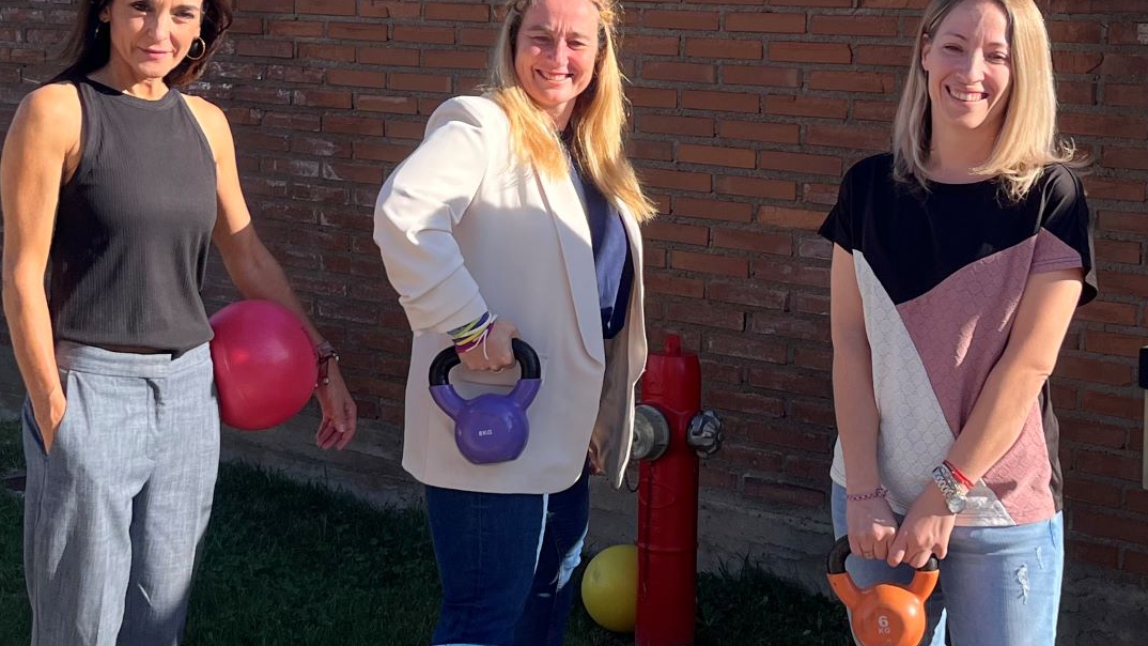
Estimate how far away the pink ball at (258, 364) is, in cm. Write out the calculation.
Opposite edges: (263, 300), (263, 429)
Physical span: about 26.2 cm
Span in pixels = 429 - 300 = 129 px
Focal length: about 1960 px
Depth = focal length * physical span / span in pixels = 1960 * 26.2 / 129 = 398.1 cm
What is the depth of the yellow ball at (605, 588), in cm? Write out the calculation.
Opposite edges: (617, 544), (617, 633)
Physical span: about 26.2 cm
Span in pixels = 633 - 544 = 89 px
Depth = focal length * physical span / span in pixels = 1960 * 26.2 / 89 = 577.0 cm
